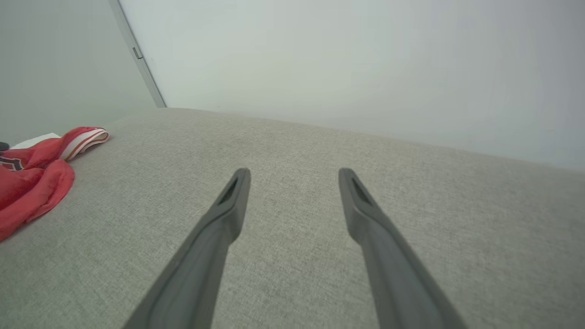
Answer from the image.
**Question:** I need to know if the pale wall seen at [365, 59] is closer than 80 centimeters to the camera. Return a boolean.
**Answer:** true

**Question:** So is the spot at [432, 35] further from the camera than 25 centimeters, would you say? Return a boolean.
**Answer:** true

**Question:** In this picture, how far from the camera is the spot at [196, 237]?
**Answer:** 7.1 centimeters

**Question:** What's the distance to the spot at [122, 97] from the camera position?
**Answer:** 69.7 centimeters

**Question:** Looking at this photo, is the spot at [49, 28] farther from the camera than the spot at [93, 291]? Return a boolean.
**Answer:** true

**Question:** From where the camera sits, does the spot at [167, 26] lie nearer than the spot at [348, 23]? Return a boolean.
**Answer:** false

